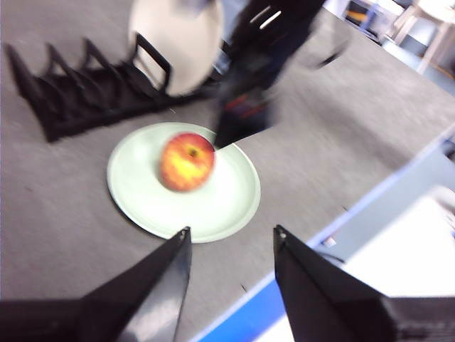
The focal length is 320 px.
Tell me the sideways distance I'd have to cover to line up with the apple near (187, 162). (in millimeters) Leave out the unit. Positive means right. -56
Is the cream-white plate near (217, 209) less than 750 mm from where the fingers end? yes
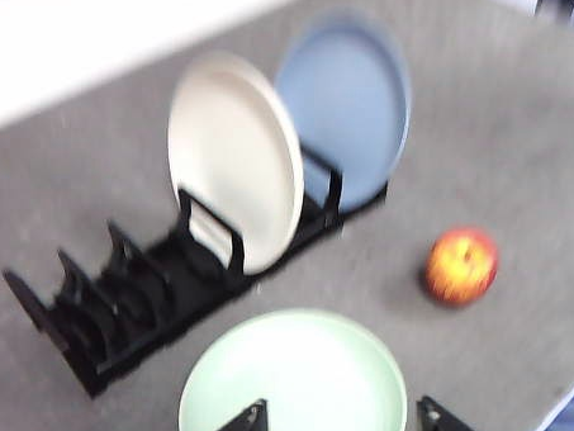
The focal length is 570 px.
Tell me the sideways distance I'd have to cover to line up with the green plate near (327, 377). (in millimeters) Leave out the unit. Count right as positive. -16
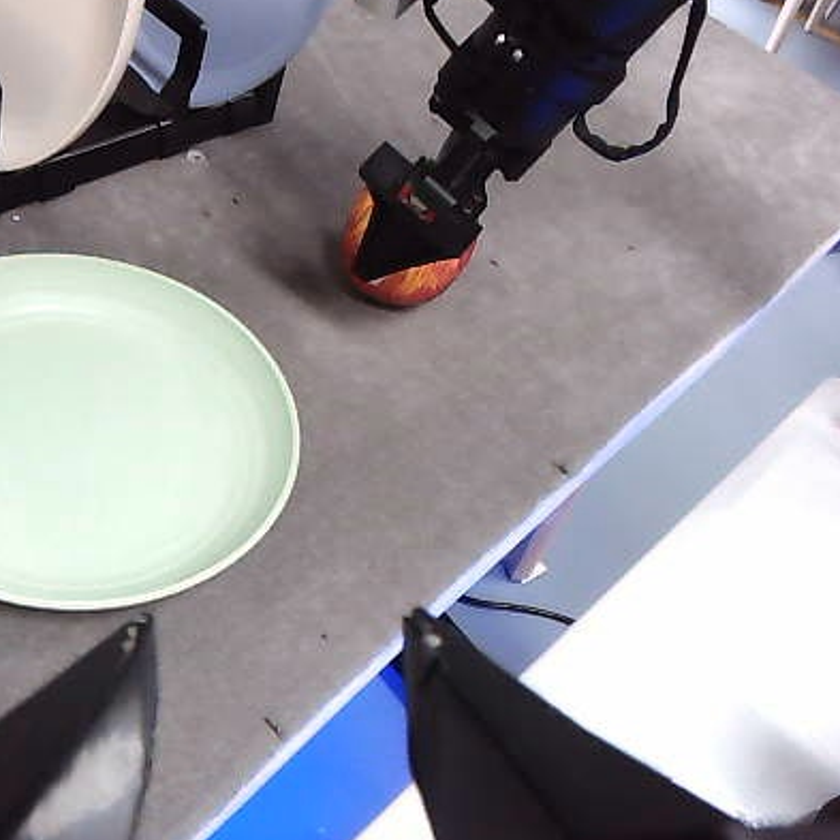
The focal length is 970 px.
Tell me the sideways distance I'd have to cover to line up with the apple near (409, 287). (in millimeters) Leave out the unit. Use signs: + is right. 71
